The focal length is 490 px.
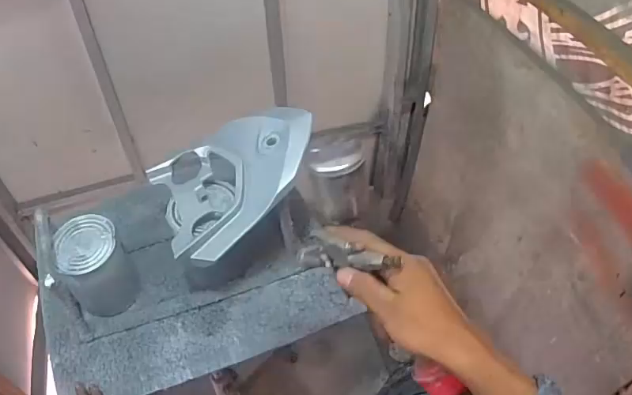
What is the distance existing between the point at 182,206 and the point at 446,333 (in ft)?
1.459

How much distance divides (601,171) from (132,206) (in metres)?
0.914

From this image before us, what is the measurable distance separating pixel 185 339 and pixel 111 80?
847 mm

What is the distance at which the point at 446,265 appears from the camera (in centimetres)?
153.9

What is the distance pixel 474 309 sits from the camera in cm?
144.4

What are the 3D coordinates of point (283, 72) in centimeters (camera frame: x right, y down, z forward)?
(-9.0, -37.4, 142.5)

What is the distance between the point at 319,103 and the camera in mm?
1528

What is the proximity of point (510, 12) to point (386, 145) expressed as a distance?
796 mm

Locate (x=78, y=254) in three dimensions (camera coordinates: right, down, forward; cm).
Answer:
(-34.2, 8.1, 64.2)

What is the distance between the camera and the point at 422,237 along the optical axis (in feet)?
5.372

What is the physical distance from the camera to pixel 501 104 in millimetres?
1135

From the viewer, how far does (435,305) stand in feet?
1.207

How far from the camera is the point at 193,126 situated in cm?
142.2

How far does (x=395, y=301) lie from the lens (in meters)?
0.381

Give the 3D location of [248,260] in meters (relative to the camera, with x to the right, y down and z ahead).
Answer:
(-0.109, 0.102, 0.779)

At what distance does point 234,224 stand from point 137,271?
0.251m

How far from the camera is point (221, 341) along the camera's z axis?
2.254 feet
